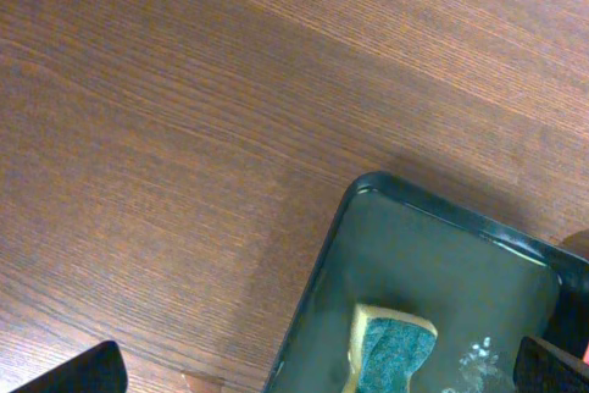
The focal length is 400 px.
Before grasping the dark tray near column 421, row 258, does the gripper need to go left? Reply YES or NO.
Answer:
NO.
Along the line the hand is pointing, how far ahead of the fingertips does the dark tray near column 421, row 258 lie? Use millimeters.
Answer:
181 mm.
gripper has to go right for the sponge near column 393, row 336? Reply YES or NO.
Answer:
YES.
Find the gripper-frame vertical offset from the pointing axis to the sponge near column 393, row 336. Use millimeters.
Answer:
Down 111 mm.
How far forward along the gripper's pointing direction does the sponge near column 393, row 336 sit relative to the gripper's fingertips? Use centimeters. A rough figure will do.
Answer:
13 cm.
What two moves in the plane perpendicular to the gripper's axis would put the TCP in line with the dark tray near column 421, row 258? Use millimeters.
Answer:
Right 73 mm; down 82 mm.
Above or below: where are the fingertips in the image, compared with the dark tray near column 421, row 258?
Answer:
Below.
